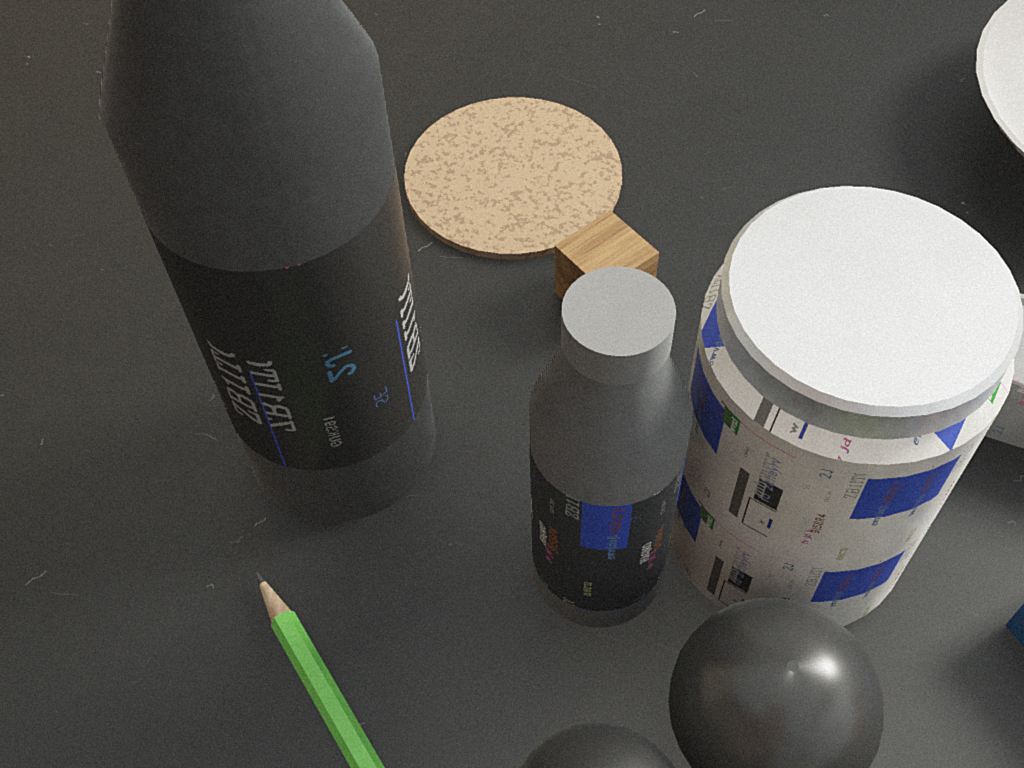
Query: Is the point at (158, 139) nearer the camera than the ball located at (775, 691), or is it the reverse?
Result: point at (158, 139)
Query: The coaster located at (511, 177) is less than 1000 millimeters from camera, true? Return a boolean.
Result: true
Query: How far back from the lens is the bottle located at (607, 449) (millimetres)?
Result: 315
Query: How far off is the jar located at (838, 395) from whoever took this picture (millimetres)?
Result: 293
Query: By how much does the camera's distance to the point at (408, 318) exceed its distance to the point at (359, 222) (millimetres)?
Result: 59
